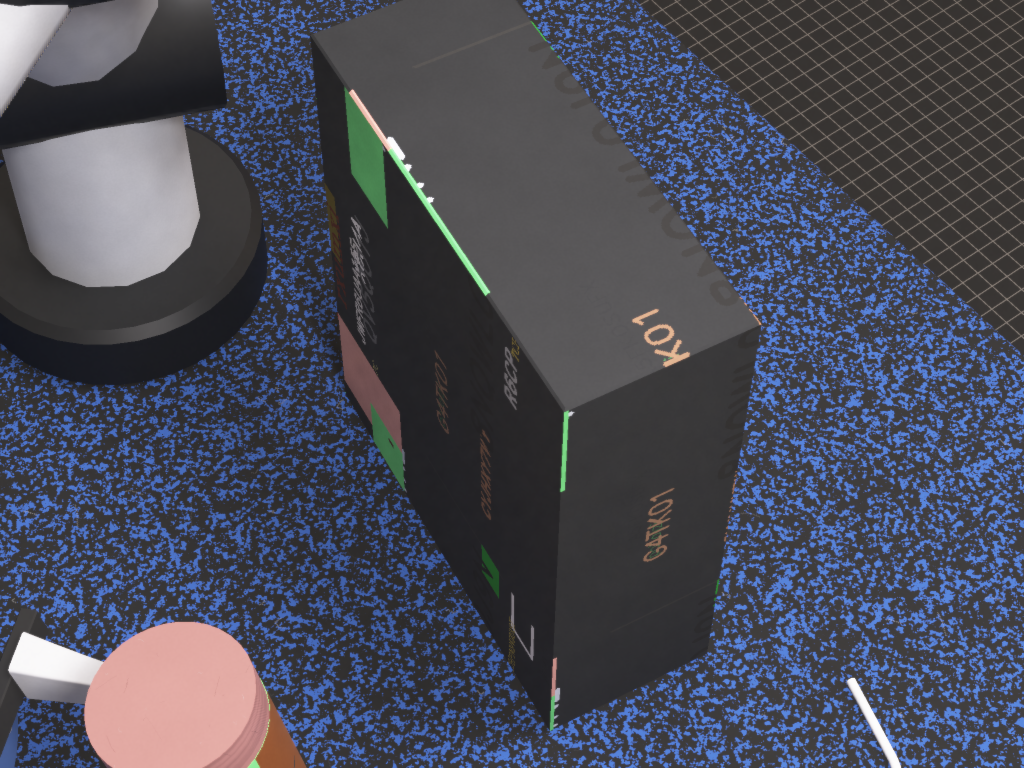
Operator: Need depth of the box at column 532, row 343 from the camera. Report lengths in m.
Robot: It's about 0.629 m away.
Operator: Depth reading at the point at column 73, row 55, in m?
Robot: The depth is 0.706 m.
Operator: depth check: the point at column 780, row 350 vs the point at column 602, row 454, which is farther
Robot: The point at column 780, row 350 is further away.
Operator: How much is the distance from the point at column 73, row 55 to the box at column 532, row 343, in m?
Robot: That's roughly 0.192 m.
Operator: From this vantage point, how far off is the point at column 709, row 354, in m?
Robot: About 0.632 m.
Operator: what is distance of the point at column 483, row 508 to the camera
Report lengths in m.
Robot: Approximately 0.740 m.
